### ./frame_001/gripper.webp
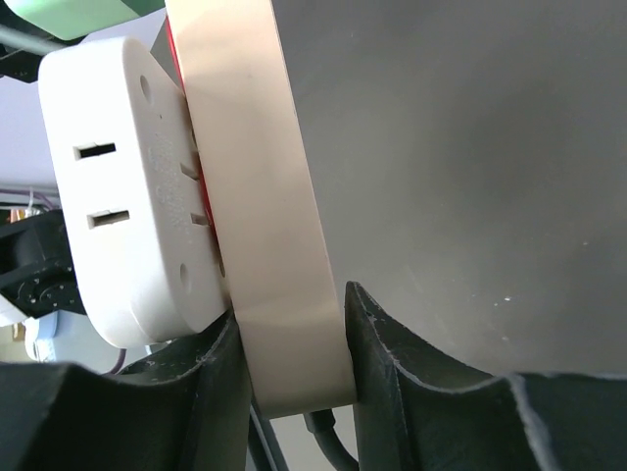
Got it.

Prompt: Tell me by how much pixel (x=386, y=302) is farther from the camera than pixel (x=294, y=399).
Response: Roughly 14.5 centimetres.

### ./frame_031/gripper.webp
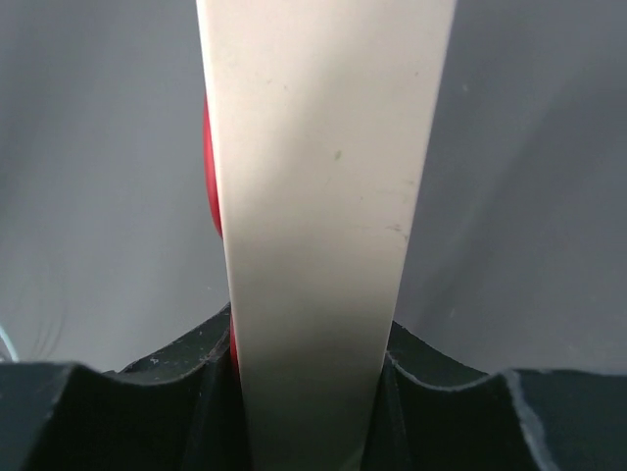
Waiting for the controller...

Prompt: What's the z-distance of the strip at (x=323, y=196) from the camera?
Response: Depth: 6.4 centimetres.

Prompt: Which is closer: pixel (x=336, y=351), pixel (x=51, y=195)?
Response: It's pixel (x=336, y=351).

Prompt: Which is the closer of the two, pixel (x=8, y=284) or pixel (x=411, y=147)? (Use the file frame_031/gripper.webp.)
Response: Pixel (x=411, y=147) is nearer.

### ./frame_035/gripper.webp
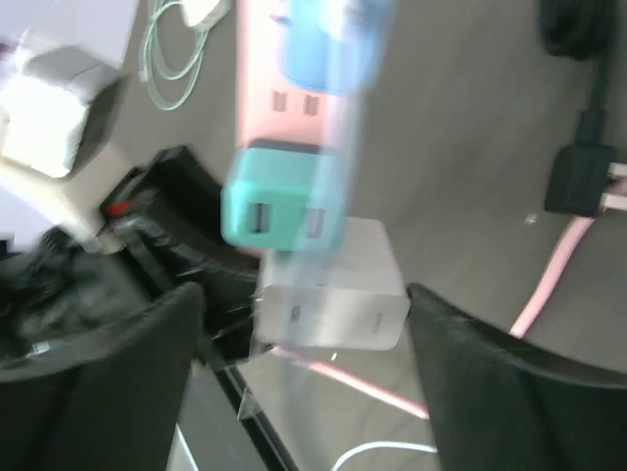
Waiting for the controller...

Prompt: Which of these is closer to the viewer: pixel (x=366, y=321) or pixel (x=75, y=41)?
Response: Pixel (x=366, y=321) is closer.

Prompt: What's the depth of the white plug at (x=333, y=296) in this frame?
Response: It's roughly 13.5 centimetres from the lens.

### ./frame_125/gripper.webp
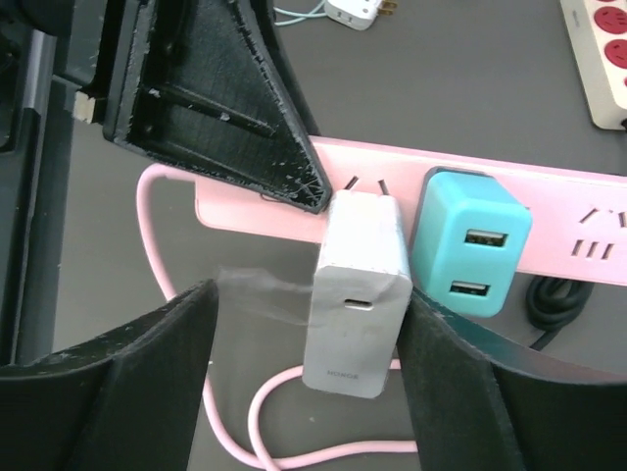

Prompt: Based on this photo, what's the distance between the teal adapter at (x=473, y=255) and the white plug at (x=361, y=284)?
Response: Somewhere around 3.8 centimetres.

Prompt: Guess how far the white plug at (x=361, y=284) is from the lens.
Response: Roughly 11.2 centimetres.

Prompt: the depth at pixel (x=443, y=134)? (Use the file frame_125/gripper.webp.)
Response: Roughly 37.0 centimetres.

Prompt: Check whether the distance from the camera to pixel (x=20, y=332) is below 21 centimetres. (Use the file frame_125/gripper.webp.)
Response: no

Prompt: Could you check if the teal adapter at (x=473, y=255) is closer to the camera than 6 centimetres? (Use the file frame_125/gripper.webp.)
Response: no

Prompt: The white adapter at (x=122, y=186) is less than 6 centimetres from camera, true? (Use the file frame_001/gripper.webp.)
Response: no

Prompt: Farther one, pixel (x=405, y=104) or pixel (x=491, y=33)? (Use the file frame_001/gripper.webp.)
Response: Probably pixel (x=405, y=104).

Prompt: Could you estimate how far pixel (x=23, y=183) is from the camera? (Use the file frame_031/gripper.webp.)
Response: That's 29.0 centimetres.

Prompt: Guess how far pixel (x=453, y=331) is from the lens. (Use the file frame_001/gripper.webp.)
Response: 22.3 centimetres.

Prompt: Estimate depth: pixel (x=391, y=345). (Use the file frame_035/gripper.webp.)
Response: That's 14.7 centimetres.

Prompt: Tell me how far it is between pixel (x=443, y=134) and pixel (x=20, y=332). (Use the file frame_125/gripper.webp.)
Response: I'd say 40.8 centimetres.

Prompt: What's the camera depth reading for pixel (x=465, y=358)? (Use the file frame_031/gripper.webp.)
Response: Approximately 17.2 centimetres.

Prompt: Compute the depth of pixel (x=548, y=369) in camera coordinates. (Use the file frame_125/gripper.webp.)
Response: Pixel (x=548, y=369) sits about 6.7 centimetres away.

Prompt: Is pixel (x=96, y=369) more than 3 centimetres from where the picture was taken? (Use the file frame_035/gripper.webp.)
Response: yes

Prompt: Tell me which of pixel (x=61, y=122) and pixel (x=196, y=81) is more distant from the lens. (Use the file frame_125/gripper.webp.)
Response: Pixel (x=61, y=122) is deeper.

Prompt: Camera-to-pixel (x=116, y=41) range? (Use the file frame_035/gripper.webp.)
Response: 61.7 centimetres or so.

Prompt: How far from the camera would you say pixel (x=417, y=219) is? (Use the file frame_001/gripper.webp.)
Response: 23.7 centimetres.

